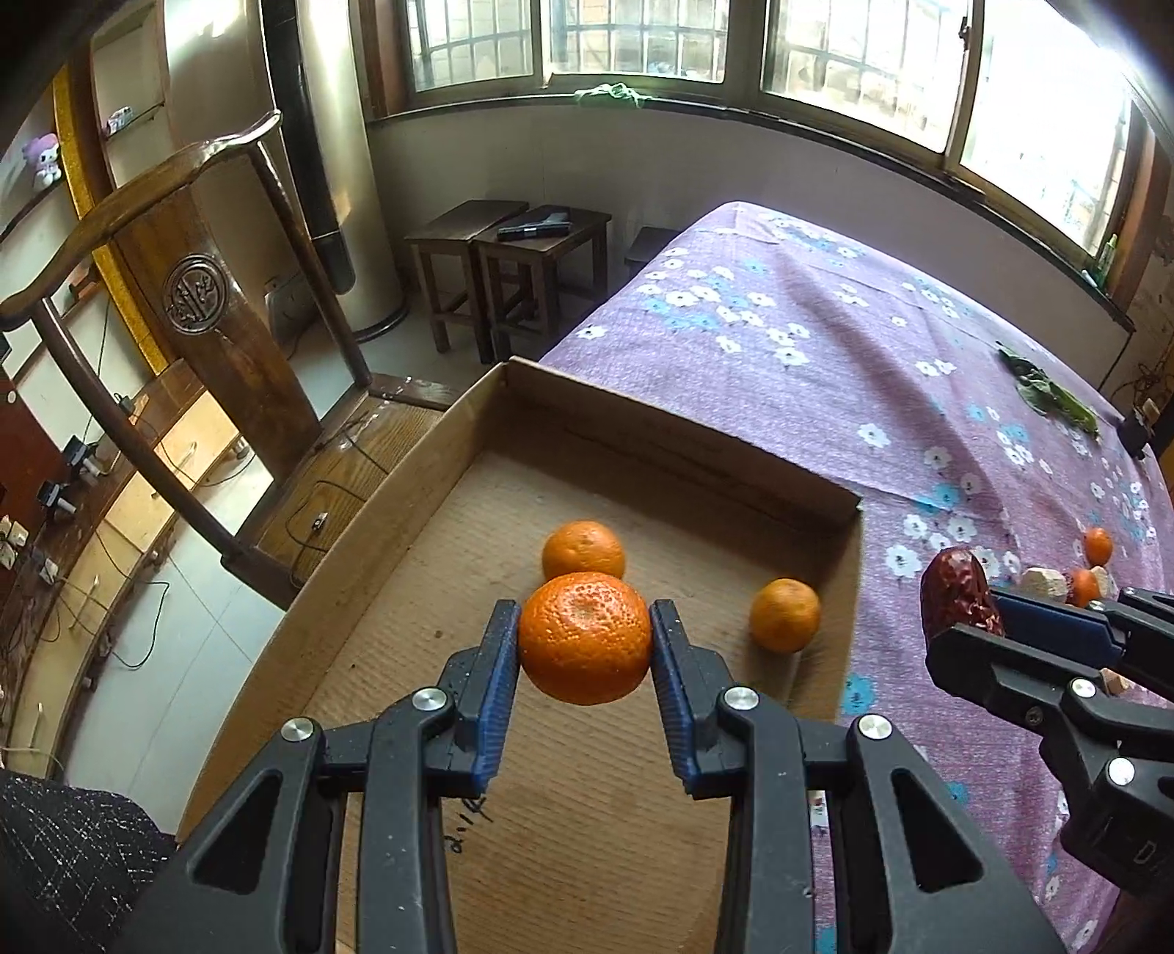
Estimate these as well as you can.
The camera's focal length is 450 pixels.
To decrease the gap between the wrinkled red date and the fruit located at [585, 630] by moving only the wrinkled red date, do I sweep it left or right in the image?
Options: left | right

left

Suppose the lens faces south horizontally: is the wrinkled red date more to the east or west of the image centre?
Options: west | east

west

